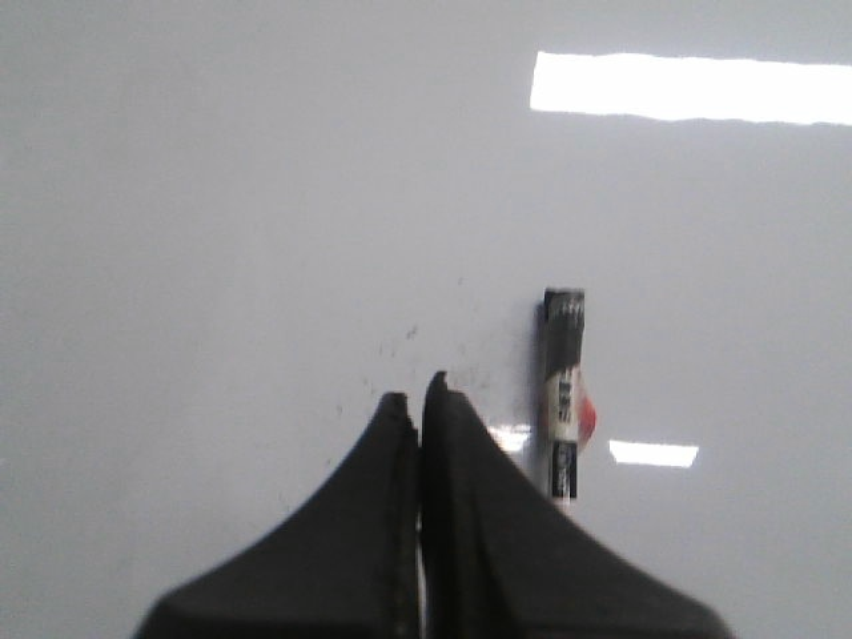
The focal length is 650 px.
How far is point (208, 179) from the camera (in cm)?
40.0
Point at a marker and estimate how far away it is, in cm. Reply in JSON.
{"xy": [563, 302], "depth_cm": 36.0}
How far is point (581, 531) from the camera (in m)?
0.075
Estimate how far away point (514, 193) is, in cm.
40.3
